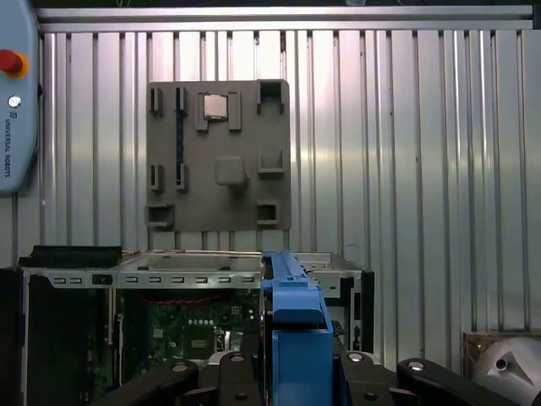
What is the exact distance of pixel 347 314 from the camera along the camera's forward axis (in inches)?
12.92

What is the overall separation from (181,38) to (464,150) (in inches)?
18.02

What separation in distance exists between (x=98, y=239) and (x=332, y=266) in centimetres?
34.4

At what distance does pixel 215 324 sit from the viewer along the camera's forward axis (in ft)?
1.54

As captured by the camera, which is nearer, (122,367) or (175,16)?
(122,367)

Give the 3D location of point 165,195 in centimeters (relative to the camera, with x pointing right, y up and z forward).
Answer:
(-14.8, 1.6, 48.2)

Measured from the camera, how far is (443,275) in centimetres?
49.7

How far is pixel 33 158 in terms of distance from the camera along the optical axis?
48.5cm

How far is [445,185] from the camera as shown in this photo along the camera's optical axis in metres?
0.50

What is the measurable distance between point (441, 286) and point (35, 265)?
519 mm

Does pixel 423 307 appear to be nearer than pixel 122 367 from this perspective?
No

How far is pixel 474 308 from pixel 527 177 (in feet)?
0.70

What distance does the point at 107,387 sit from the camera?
0.46m

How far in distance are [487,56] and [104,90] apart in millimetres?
579

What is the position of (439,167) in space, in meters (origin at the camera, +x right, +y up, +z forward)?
(0.257, 0.060, 0.500)

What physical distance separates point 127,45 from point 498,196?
1.972 feet

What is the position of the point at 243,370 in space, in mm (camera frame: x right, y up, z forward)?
(-8, -51, 104)

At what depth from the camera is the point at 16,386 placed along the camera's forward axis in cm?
31.5

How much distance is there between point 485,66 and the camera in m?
0.50

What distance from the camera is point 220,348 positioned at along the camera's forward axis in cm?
46.7
